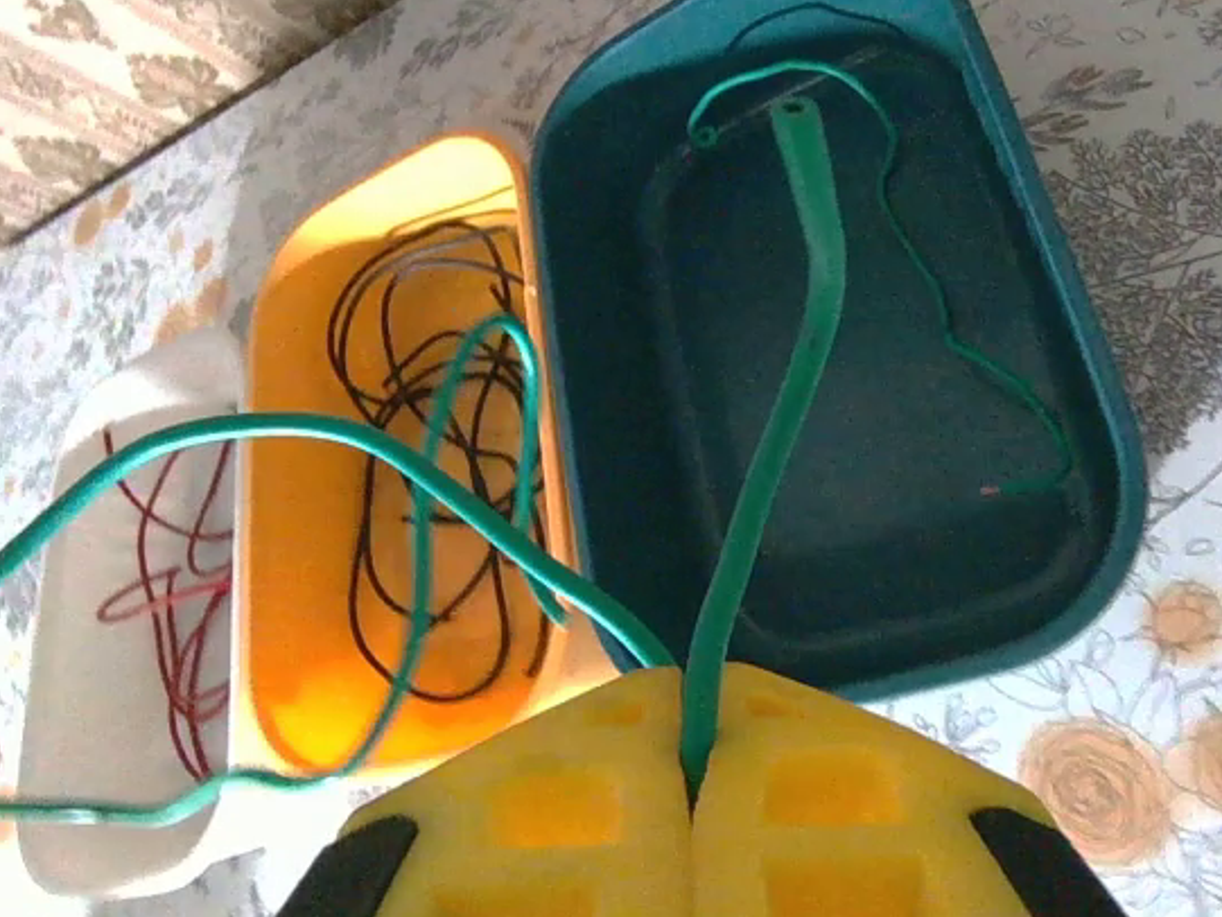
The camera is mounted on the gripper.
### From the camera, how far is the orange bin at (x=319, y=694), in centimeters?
roughly 35.9 centimeters

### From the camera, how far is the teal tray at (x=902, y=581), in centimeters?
roughly 28.7 centimeters

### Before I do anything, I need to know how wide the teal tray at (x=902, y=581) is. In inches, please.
roughly 6.3 inches

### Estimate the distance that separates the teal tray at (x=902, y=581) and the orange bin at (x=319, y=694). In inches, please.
roughly 9.5 inches

